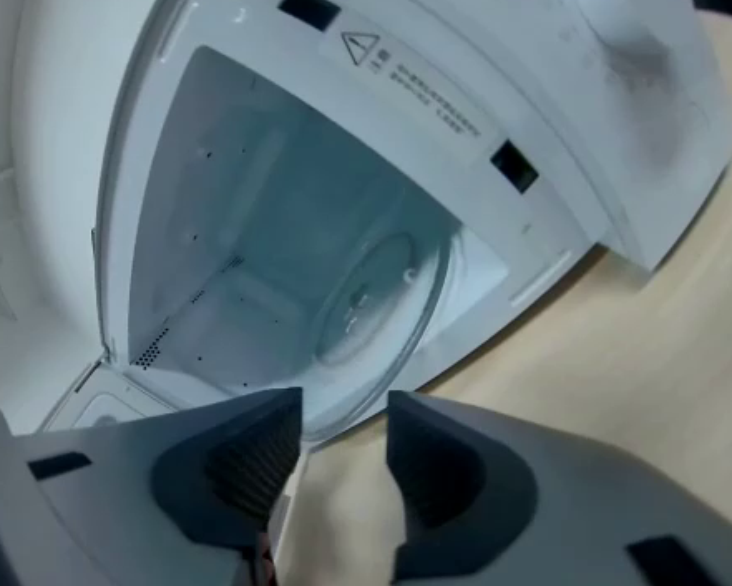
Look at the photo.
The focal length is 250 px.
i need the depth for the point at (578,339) 110 millimeters
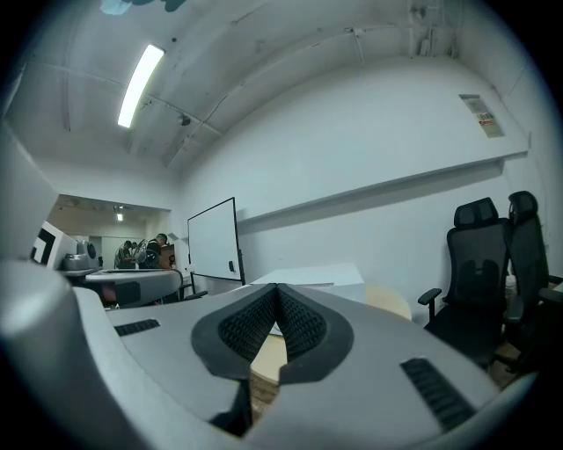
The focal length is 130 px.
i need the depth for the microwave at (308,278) 499 millimeters
